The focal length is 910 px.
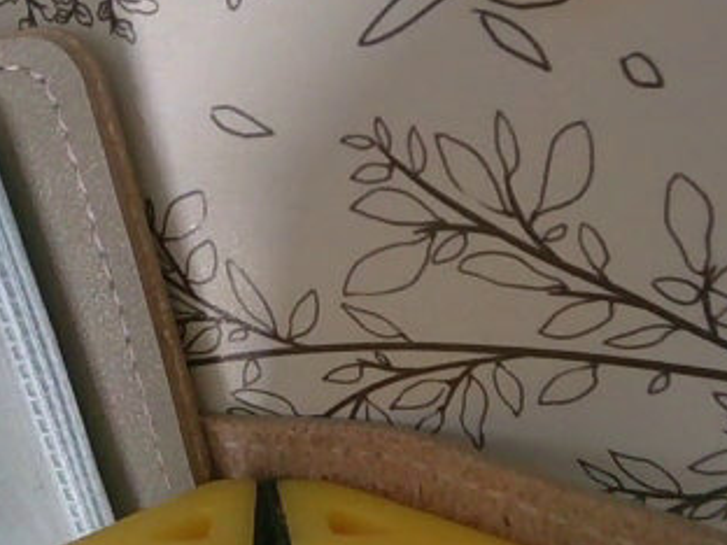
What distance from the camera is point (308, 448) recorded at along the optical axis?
90mm

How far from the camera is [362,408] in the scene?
88mm

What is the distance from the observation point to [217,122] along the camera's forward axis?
7.8cm

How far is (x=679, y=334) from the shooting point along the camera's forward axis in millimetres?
75

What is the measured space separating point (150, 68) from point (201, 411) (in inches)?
1.42

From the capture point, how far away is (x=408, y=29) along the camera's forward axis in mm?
69

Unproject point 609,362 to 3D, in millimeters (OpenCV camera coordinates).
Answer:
(20, 7, 78)

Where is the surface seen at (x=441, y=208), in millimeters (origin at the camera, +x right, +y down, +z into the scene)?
(6, -5, 76)

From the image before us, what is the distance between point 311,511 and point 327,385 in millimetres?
11

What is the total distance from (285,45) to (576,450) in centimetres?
4.3

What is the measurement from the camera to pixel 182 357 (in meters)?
0.091

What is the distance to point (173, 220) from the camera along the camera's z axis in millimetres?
84

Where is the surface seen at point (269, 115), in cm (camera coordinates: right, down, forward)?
(-0.8, -1.3, 7.6)

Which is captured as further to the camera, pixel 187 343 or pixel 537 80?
pixel 187 343

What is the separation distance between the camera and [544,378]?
0.081 meters

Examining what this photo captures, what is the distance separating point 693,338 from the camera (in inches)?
2.95

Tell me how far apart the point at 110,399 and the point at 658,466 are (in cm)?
5.0

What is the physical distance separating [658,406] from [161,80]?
0.050 metres
